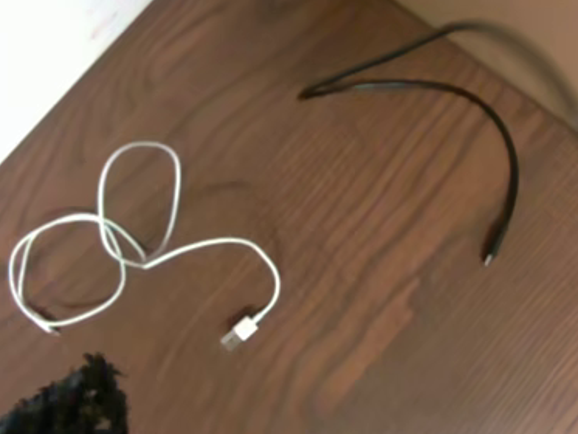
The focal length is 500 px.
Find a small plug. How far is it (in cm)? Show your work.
Pixel: (247, 327)
Endpoints: (225, 348), (253, 320)
Span in the image = √((253 - 225)² + (348 - 320)²) = 40 px
Actual span ≈ 3.1 cm
Distance from the camera = focal length × actual span / span in the image = 500 × 3.1 / 40 = 38.8 cm
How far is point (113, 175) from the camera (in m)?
0.418
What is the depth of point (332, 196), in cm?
38.4
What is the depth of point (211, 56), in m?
0.426
